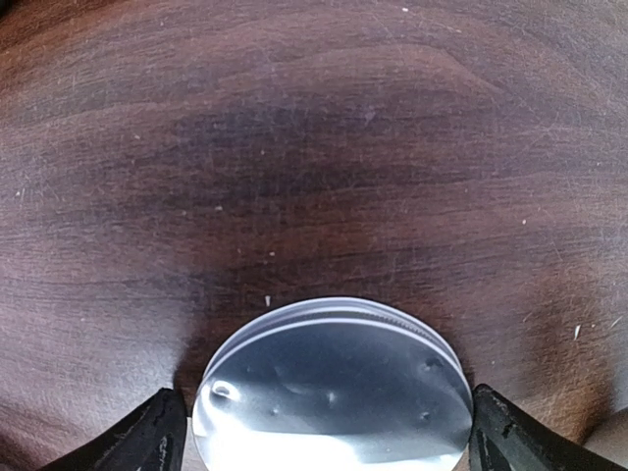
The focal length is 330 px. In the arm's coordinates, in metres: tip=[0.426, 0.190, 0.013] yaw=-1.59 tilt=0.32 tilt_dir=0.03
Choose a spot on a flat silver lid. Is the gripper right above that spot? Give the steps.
Flat silver lid: pixel (334, 393)
Where the gripper would land: (324, 411)
Error right in the image ~ 0.003 m
Error up in the image ~ 0.015 m
Image right, in the arm's axes = (cos(yaw), sin(yaw)) = (cos(-1.59), sin(-1.59)) = (-0.019, -1.000)
Image up, in the arm's axes = (-sin(yaw), cos(yaw)) = (1.000, -0.019)
Move = error right * image right + error up * image up = 0.003 * (-0.019, -1.000) + 0.015 * (1.000, -0.019) = (0.015, -0.003) m
New position = tip + move = (0.426, 0.190) + (0.015, -0.003) = (0.441, 0.187) m
Distance to move = sqrt(0.015**2 + (-0.003)**2) = 0.015 m
Lined up (within 0.02 m)? 0.015 < 0.02, so yes
